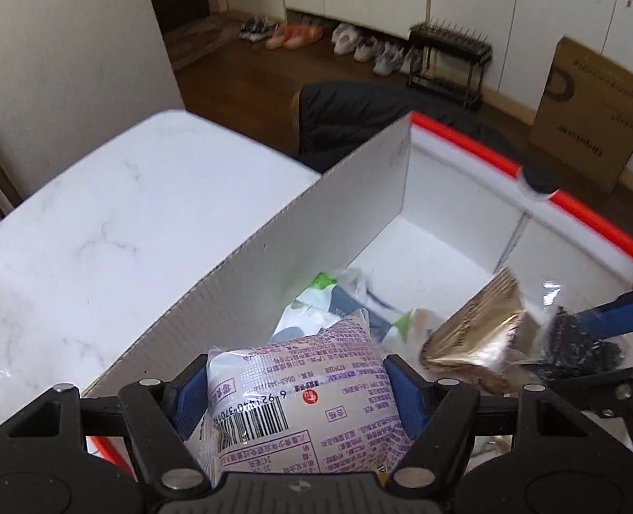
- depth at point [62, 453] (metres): 0.057
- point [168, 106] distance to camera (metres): 1.161
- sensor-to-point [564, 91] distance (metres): 1.199
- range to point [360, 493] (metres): 0.056
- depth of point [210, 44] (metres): 2.218
